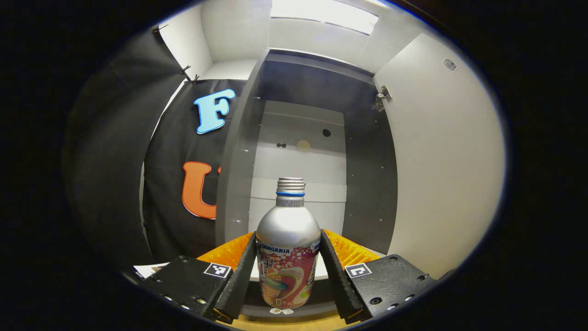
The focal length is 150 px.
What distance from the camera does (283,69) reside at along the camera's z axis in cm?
33.8

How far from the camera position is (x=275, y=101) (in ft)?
1.836

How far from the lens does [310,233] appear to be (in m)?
0.103

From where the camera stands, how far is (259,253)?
103 millimetres

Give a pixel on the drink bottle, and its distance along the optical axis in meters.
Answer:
[288, 255], 0.092 meters

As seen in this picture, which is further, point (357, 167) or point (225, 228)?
point (357, 167)

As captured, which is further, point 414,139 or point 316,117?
point 316,117

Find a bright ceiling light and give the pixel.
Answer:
(324, 16)

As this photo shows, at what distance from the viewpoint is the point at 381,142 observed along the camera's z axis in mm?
339

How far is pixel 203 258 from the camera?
7.4 centimetres

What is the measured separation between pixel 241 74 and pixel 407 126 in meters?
1.416

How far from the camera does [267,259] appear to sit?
96 millimetres

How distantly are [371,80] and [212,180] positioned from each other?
2.548ft

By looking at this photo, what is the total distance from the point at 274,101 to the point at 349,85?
0.318 metres

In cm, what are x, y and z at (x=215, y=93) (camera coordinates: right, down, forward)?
(-49.5, -52.9, 72.9)

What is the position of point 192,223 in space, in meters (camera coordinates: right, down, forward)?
(-0.463, 0.295, 0.516)

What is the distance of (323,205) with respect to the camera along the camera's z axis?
18.85 inches

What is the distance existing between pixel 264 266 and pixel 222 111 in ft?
2.835

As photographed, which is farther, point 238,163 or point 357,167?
point 357,167
